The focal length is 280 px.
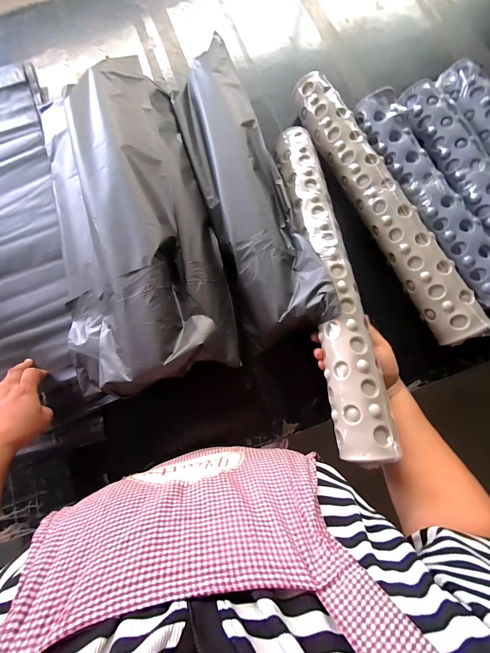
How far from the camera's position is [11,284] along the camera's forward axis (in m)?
0.540

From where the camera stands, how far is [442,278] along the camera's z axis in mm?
443

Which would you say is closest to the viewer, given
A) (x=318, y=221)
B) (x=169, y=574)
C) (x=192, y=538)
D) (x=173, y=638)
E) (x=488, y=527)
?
(x=173, y=638)

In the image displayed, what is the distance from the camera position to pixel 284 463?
0.973 ft

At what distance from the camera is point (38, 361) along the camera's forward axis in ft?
1.666

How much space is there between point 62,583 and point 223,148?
0.591 m

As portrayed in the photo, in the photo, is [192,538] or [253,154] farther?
[253,154]

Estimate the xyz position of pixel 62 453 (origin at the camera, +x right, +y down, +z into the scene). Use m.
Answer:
(-0.319, 0.222, 0.483)

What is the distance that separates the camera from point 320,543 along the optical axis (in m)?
0.213

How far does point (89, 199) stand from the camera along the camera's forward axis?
44.2cm

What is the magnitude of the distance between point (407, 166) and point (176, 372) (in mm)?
542

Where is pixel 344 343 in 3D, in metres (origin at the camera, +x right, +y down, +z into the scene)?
(0.134, 0.023, 0.371)

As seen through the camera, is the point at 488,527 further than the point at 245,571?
Yes

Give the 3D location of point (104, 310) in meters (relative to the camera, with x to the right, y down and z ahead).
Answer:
(-0.229, -0.026, 0.448)

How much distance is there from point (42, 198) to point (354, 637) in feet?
2.568

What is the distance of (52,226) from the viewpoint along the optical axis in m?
0.571

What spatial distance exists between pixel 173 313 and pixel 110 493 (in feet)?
0.761

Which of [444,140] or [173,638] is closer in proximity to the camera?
[173,638]

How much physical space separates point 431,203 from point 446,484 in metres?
0.444

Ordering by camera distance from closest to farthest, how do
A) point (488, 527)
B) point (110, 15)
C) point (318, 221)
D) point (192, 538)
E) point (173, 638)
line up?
1. point (173, 638)
2. point (192, 538)
3. point (488, 527)
4. point (318, 221)
5. point (110, 15)

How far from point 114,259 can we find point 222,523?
368 millimetres

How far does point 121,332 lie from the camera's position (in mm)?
401

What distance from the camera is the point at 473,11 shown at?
26.80 inches
